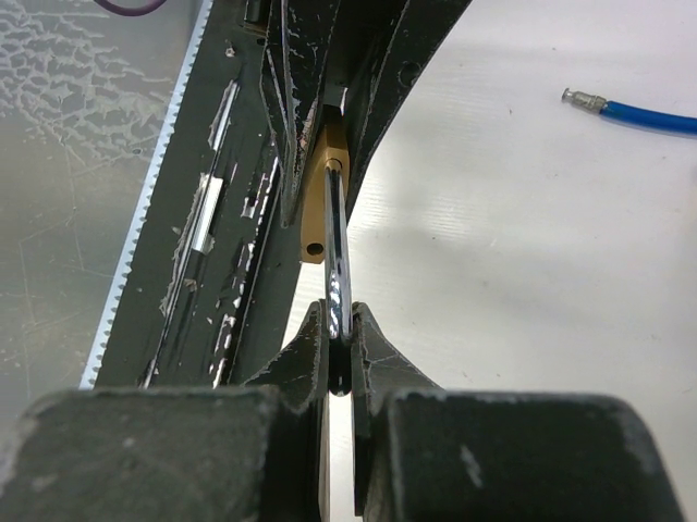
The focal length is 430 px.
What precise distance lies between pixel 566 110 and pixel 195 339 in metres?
0.368

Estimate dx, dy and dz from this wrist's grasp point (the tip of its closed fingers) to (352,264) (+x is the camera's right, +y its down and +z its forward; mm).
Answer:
(5, -15, 207)

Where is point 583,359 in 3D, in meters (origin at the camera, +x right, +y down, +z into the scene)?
(0.173, 0.072, 0.311)

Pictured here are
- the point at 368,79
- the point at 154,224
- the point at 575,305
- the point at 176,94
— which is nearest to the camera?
the point at 368,79

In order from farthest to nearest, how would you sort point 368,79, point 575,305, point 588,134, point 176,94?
point 176,94 > point 588,134 > point 575,305 > point 368,79

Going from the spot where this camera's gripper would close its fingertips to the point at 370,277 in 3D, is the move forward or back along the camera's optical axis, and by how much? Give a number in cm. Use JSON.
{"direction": "forward", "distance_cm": 20.2}

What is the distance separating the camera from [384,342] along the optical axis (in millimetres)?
105

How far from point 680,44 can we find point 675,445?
0.313m

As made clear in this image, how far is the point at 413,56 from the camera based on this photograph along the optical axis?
0.513 feet

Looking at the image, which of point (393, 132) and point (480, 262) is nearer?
point (480, 262)

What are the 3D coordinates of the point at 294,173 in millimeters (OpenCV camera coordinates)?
(-23, -38, 180)

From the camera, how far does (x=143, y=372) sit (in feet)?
1.192

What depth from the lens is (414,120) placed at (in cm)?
37.2

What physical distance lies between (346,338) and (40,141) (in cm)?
47.9

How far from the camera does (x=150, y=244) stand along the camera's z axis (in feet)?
1.273

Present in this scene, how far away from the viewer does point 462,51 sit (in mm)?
377

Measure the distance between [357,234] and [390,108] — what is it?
196 millimetres

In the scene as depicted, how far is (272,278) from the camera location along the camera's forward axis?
1.228 ft

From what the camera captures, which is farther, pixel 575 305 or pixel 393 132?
pixel 393 132

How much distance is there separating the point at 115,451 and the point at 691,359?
0.377m

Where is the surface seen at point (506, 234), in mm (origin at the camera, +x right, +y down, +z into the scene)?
(127, -22, 339)

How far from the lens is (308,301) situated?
1.164ft

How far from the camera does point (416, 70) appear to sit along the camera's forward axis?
16.2 centimetres

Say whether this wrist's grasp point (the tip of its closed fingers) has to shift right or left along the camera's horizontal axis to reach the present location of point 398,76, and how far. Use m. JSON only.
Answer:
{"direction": "right", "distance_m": 0.021}

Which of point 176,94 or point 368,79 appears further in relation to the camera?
point 176,94

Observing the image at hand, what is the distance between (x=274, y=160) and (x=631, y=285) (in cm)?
30.8

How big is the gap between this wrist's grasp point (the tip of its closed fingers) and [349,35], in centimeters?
10.8
